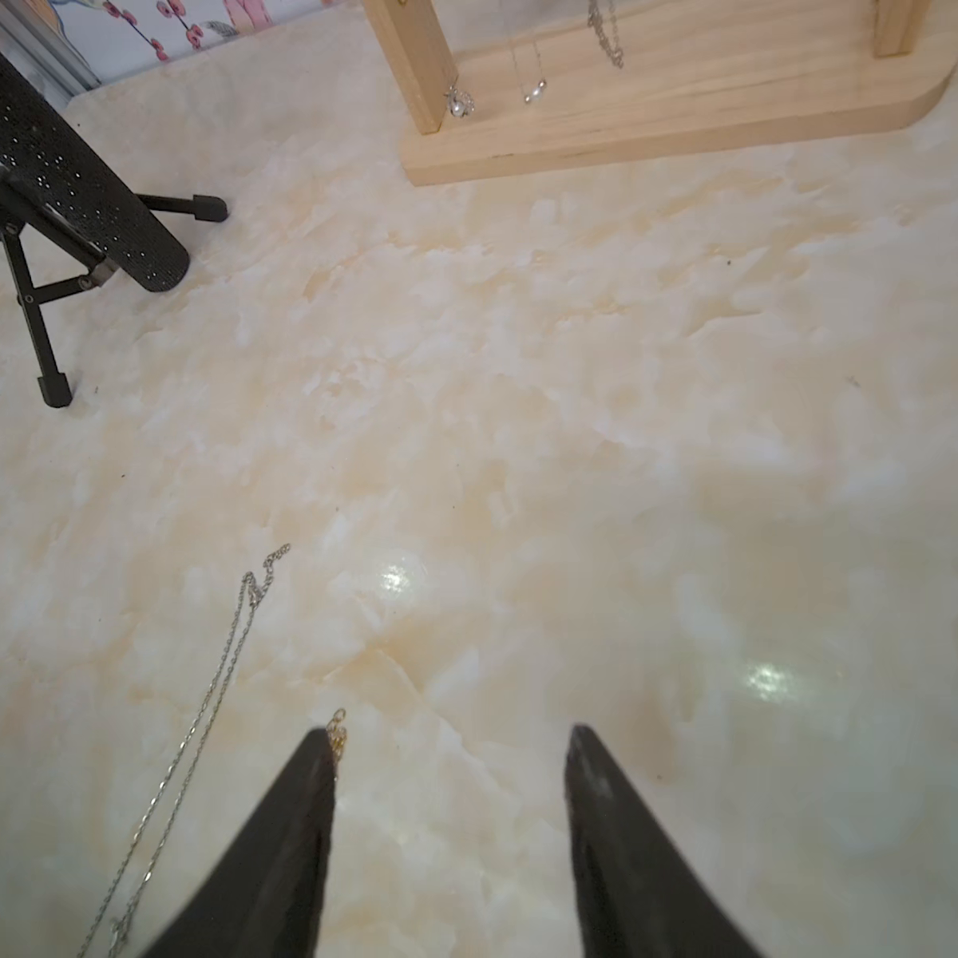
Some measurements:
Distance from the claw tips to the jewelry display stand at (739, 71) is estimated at 27.7 centimetres.
